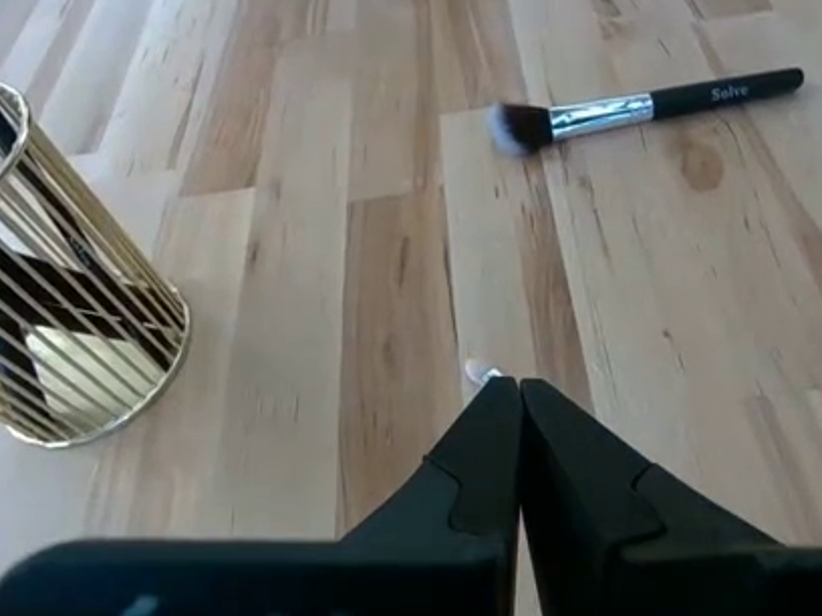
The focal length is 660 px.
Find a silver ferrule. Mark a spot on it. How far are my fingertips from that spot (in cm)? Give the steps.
Where the fingertips would meet: at (528, 415), depth ≈ 11.0 cm
Silver ferrule: at (609, 113), depth ≈ 28.7 cm
Ahead = object depth − fingertip depth = 28.7 − 11.0 = 17.7 cm
Right of the fingertips ≈ 5.2 cm
Down from the fingertips ≈ -10.2 cm
Straight-line distance = √(ahead² + right² + down²) = √(17.7² + 5.2² + (-10.2)²) = 21.1 cm
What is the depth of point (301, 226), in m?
0.282
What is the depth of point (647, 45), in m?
0.325
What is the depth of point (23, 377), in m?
0.212
